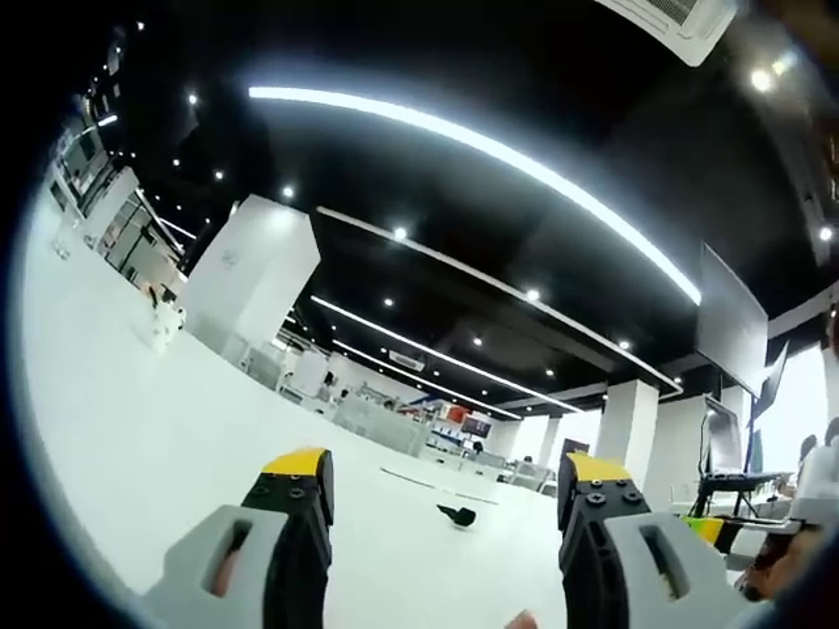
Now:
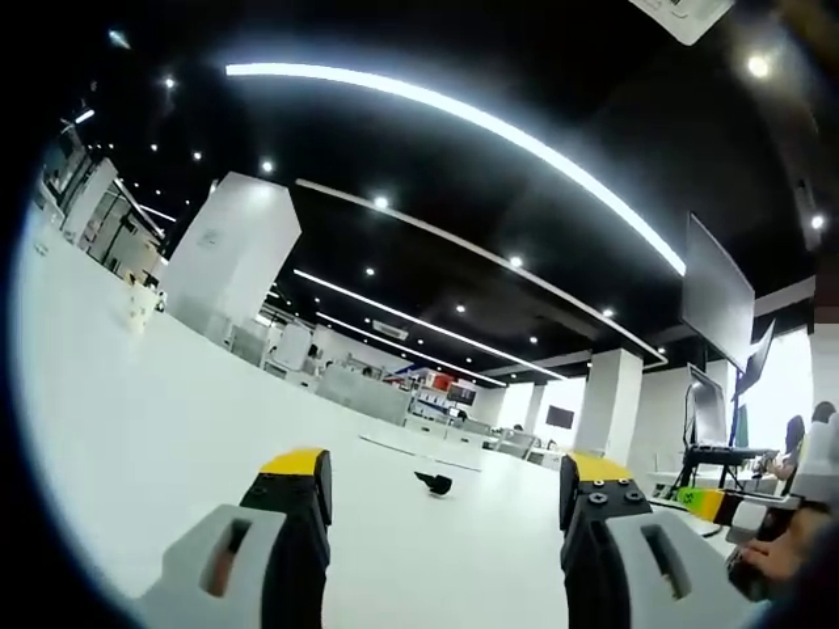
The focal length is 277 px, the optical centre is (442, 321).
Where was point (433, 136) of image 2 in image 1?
[451, 168]
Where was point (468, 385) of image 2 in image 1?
[483, 418]
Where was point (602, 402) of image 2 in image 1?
[618, 434]
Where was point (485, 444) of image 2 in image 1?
[500, 477]
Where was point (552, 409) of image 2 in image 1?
[567, 442]
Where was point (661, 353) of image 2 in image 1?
[677, 382]
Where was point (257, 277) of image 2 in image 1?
[275, 301]
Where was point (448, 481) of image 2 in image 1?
[465, 512]
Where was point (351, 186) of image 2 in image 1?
[371, 216]
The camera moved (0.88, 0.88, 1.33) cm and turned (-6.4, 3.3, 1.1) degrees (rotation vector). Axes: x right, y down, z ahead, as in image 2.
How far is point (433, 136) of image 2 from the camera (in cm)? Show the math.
Same point in image 1: (451, 168)
Lens distortion: too large to triangulate
Depth by eye ≈ 216.4 cm
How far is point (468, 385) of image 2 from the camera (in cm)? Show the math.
Same point in image 1: (483, 418)
Lens distortion: small
Without the rotation = (483, 418) rotated by (6.4, -3.3, -1.1) degrees = (467, 383)
Parallax in y = 383 − 385 = -2 px, too small to triangulate
Depth by eye ≈ 557.7 cm
